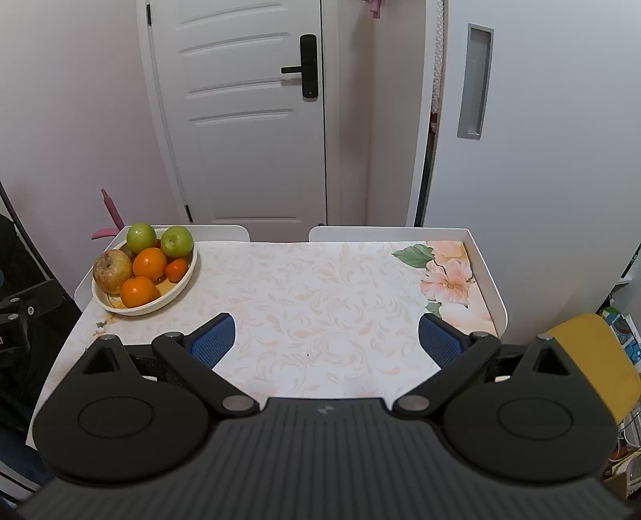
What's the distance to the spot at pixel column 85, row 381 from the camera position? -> 5.0cm
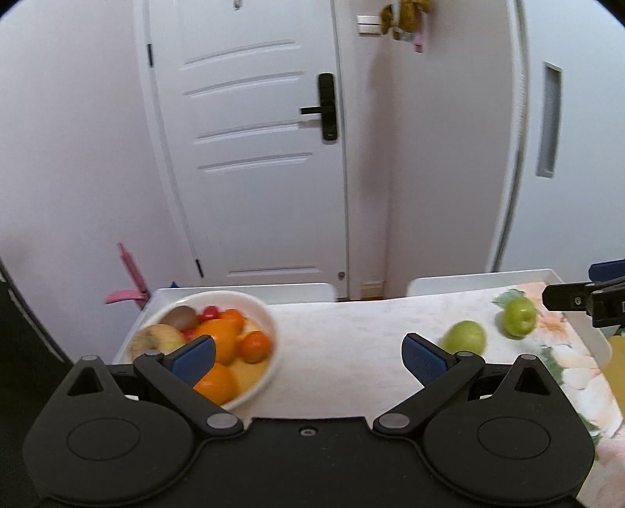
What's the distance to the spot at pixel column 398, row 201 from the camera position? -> 107.8cm
